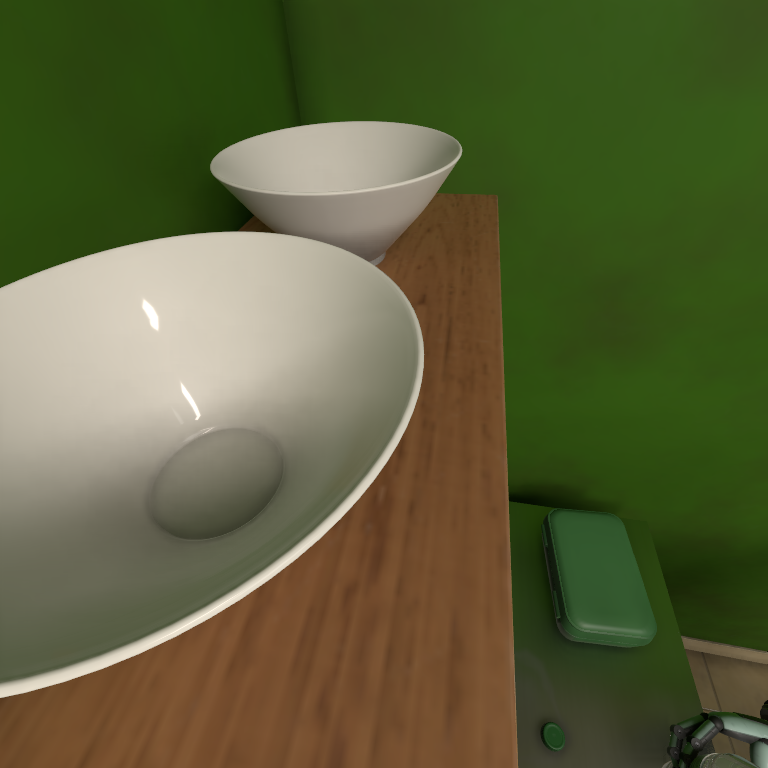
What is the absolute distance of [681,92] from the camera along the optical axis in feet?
1.342

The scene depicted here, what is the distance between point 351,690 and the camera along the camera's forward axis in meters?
0.122

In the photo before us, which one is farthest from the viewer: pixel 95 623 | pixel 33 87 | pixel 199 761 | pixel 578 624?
pixel 578 624

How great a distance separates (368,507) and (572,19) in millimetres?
499

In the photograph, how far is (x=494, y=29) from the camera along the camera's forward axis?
0.403 m

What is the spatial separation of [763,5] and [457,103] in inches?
10.81

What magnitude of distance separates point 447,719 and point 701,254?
2.013 ft

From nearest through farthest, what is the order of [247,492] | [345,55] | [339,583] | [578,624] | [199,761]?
[199,761], [339,583], [247,492], [345,55], [578,624]

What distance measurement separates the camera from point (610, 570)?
663 mm

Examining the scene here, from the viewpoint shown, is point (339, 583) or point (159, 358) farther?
point (159, 358)

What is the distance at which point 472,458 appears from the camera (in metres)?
0.181

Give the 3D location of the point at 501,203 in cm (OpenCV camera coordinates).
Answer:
(15.1, -23.2, 51.5)

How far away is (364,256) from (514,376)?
0.491 meters

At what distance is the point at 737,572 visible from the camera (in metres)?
1.013

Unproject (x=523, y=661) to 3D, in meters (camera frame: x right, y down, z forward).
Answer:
(0.223, 0.444, 0.640)

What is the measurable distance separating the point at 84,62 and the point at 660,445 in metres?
0.921

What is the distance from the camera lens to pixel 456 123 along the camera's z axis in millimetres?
464

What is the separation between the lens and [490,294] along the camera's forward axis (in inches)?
10.97

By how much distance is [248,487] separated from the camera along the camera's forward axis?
0.546ft

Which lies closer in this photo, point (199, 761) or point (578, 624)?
point (199, 761)

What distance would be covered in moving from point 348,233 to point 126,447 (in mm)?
170

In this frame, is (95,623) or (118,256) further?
(118,256)

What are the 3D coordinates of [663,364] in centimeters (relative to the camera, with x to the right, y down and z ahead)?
(44.4, -3.1, 63.5)
